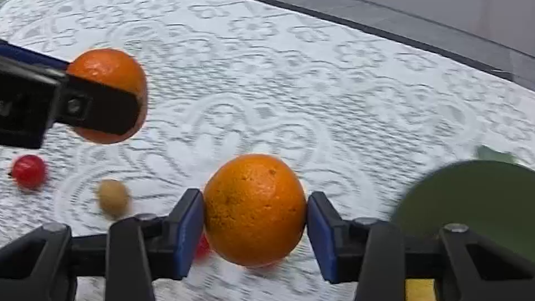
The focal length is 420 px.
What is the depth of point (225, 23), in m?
0.537
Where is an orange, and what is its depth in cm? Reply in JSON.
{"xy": [255, 200], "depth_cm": 13.8}
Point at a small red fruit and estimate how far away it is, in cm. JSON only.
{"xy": [28, 170], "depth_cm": 30.3}
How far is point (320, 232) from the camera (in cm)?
11.6
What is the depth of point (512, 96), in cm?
46.3
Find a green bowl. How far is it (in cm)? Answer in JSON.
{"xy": [519, 208], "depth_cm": 25.9}
